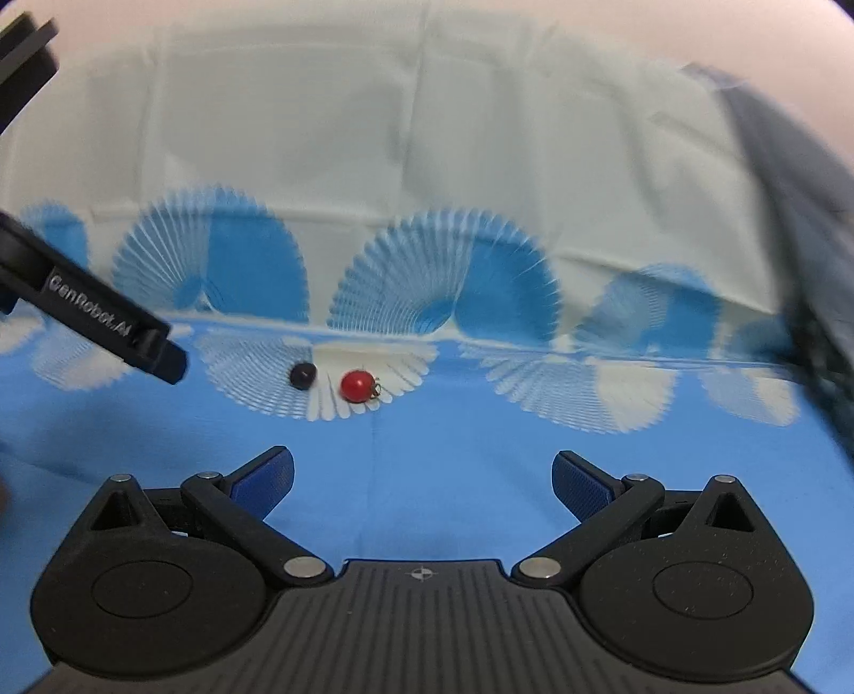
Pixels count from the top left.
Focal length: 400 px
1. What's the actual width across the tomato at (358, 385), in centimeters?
3.6
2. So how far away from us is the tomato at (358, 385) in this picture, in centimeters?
36.4
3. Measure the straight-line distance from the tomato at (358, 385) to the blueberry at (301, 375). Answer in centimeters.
5.8
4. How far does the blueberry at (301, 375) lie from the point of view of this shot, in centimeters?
37.0
